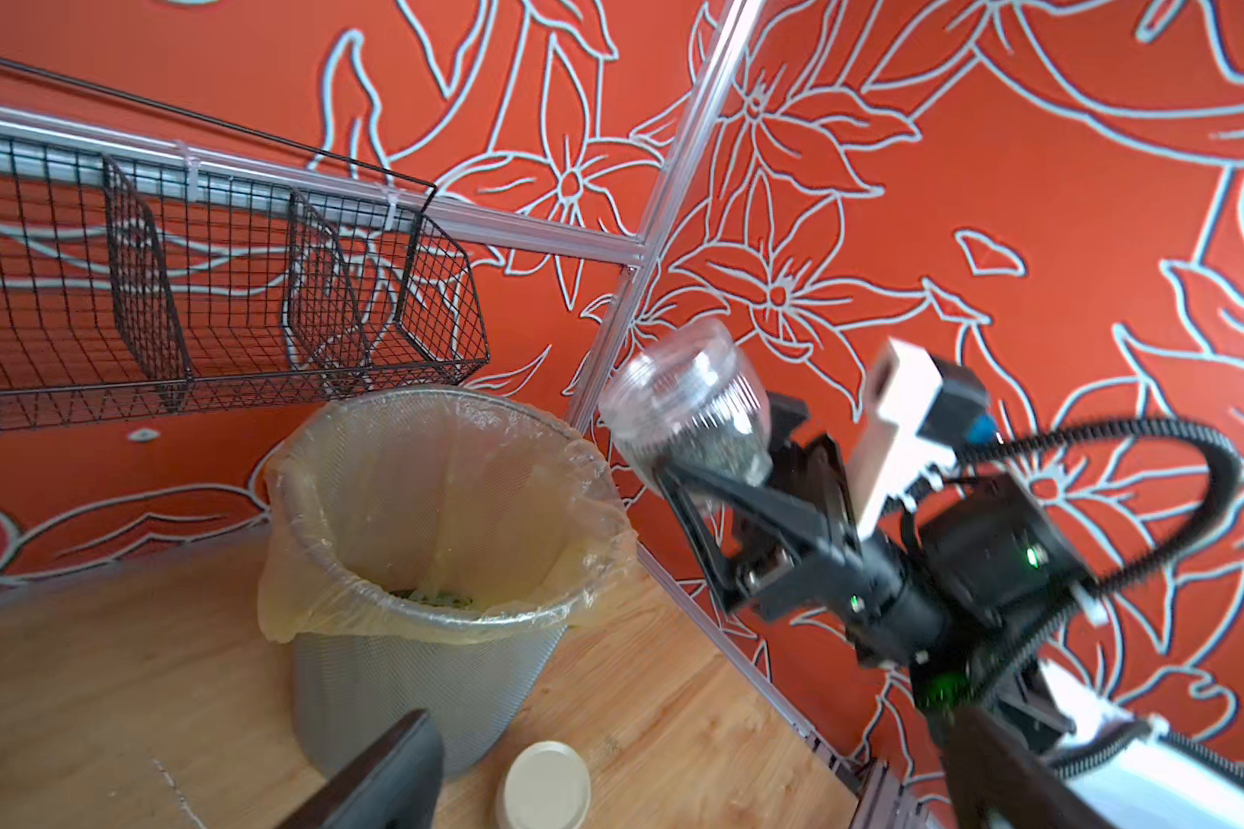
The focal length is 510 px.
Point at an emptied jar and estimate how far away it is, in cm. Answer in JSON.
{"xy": [682, 404], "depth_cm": 23.4}
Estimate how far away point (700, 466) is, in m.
0.240
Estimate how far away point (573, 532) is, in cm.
47.3
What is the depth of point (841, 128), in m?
0.662
